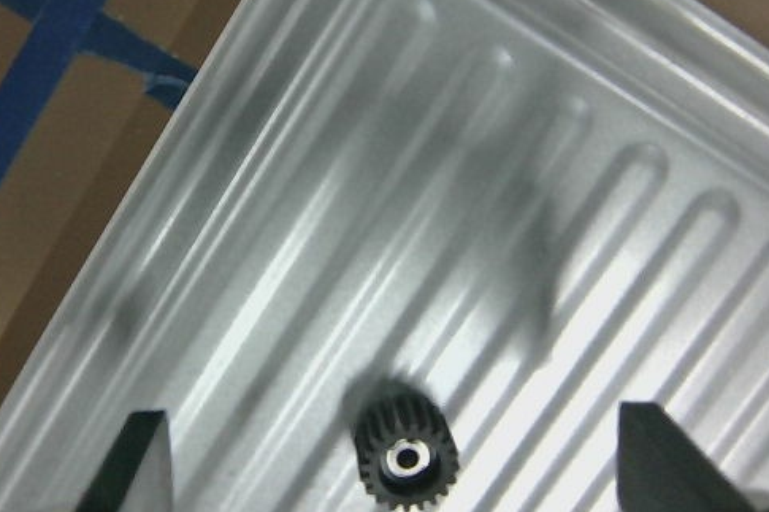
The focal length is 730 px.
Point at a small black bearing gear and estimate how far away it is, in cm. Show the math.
Pixel: (406, 454)
Edges: (359, 471), (451, 434)
Span in the image = sqrt((451 - 359)^2 + (471 - 434)^2) = 99 px
Real span ≈ 2.1 cm
Depth = focal length * real span / span in the image = 730 * 2.1 / 99 = 15.5 cm
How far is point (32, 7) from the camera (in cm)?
14.7
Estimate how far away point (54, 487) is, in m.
0.162
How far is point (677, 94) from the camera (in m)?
0.154
